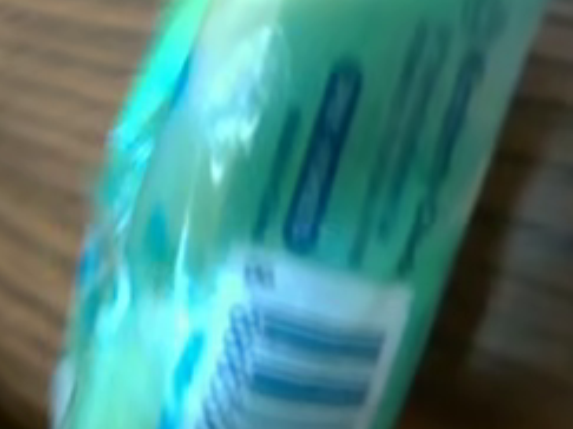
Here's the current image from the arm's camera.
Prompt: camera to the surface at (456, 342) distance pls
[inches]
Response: Approx. 4.2 inches

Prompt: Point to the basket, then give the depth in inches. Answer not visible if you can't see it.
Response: not visible

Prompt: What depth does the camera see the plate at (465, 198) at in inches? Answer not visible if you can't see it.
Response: not visible

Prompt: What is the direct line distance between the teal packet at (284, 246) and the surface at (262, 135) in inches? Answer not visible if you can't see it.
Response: Approx. 0.4 inches

